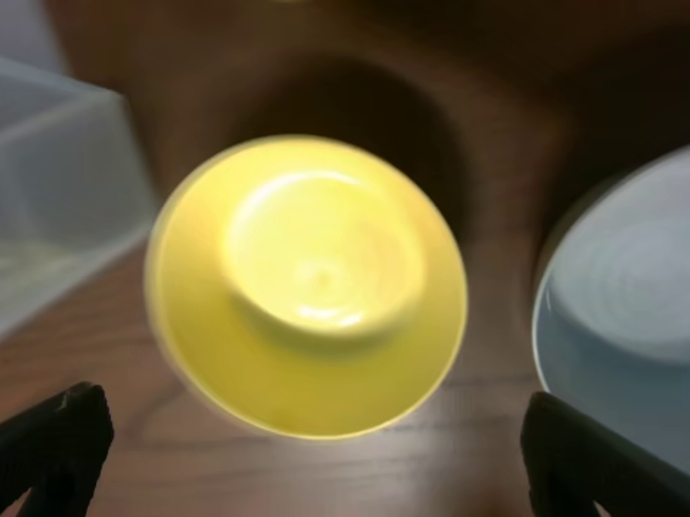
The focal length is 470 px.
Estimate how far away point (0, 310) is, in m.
0.259
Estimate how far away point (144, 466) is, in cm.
26.9
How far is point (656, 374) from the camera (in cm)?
19.5
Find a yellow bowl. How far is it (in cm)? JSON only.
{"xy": [305, 289], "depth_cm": 21.8}
